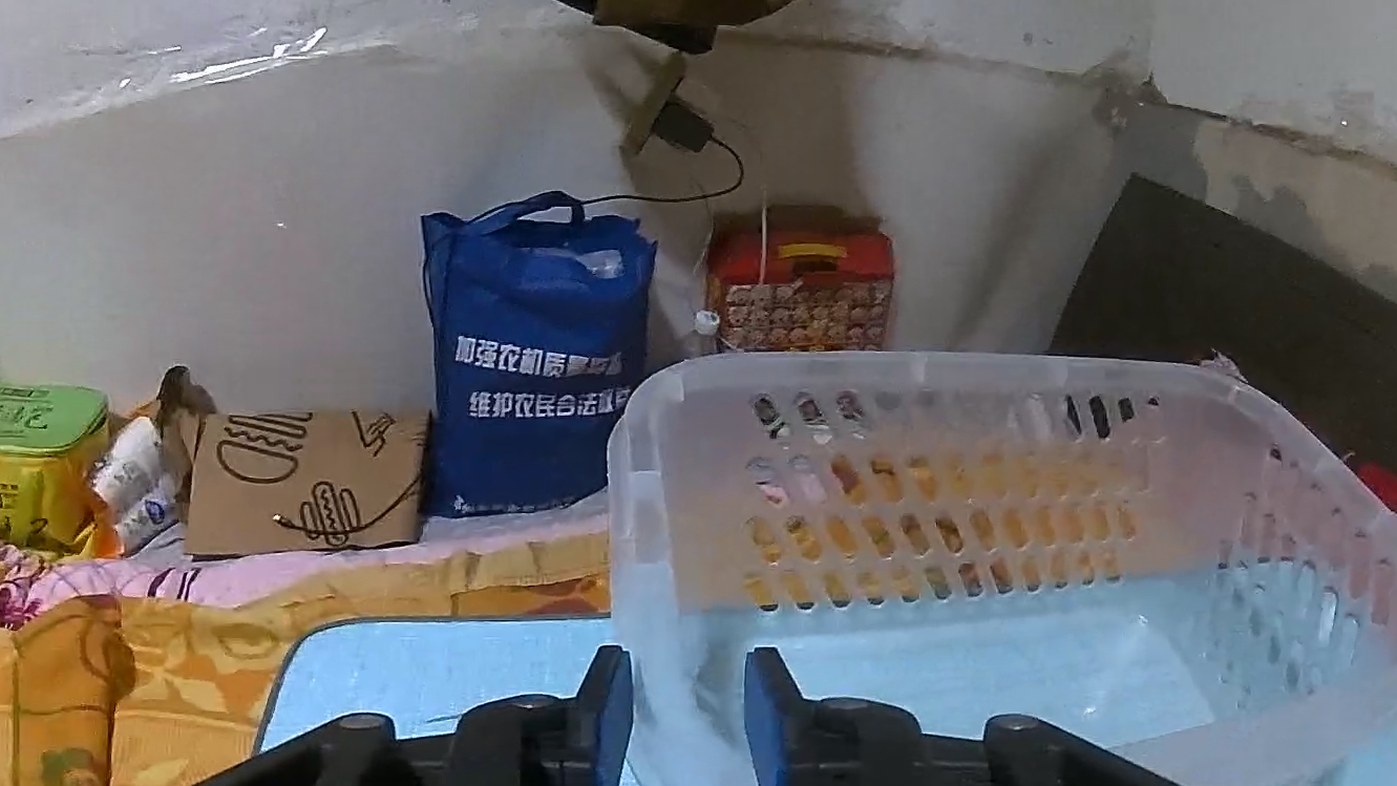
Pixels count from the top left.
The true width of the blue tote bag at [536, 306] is 25 cm.
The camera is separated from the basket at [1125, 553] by 33 cm.
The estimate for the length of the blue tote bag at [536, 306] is 38 cm.
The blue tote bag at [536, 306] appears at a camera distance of 83 cm.
